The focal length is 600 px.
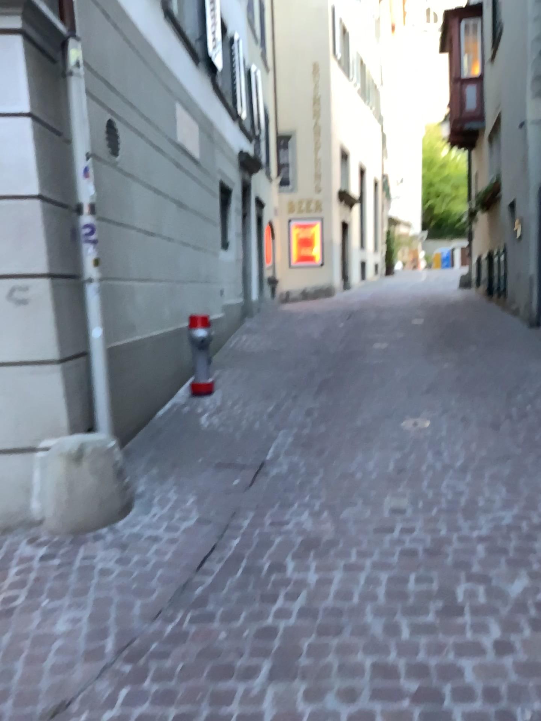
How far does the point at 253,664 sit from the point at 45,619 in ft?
3.05

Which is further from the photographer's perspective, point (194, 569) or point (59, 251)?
point (59, 251)

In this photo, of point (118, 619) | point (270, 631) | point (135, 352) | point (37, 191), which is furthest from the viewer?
point (135, 352)

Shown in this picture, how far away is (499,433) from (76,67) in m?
3.44

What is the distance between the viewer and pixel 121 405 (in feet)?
14.0

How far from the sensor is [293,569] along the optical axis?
8.63ft

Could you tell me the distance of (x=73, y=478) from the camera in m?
3.08

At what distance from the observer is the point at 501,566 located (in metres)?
2.39

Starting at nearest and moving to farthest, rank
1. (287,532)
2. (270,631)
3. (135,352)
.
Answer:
(270,631), (287,532), (135,352)

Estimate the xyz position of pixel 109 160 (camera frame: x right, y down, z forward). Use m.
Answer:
(-1.12, -1.35, 4.25)

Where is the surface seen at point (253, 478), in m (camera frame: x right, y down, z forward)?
(-0.10, 0.77, 3.68)

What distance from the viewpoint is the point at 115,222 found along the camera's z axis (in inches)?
169

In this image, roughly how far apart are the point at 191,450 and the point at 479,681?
8.66 ft

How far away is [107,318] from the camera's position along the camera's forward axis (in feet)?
12.7

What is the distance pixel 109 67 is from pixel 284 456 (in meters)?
3.01

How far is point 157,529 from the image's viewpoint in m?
3.09

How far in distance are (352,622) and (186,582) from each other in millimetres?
777

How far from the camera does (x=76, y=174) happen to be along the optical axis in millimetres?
3426

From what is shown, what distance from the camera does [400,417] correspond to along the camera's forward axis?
4574mm

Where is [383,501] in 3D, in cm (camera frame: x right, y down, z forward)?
(61, 80, 324)

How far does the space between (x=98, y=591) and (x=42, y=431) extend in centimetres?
108

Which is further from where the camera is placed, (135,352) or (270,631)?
(135,352)

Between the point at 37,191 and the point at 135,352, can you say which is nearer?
the point at 37,191
